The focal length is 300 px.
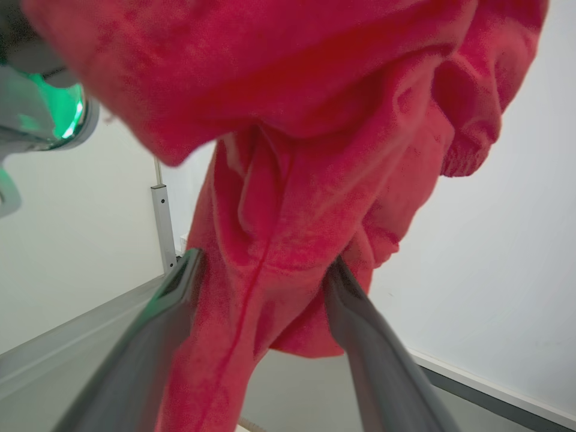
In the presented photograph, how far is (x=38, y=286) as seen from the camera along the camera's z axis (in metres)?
0.509

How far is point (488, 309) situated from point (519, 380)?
0.164 meters

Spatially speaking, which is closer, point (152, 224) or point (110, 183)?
point (110, 183)

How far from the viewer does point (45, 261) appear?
1.741ft

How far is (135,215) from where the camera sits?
0.769 metres

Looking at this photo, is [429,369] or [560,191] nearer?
[560,191]

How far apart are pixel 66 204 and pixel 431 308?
0.807 m

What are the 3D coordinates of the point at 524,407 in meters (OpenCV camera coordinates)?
(0.481, 0.388, 0.571)

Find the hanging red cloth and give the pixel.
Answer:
(303,119)

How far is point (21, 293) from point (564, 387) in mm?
1032

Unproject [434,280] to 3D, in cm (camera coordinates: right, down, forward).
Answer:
(30.8, 13.8, 63.1)

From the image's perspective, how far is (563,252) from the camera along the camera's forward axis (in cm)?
49.3

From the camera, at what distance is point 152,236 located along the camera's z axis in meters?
0.843

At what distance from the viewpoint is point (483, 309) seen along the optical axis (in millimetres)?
587

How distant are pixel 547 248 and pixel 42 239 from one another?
0.918m

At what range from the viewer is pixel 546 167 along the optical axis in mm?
482

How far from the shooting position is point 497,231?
0.543m

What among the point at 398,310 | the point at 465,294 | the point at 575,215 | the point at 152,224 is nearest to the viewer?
the point at 575,215
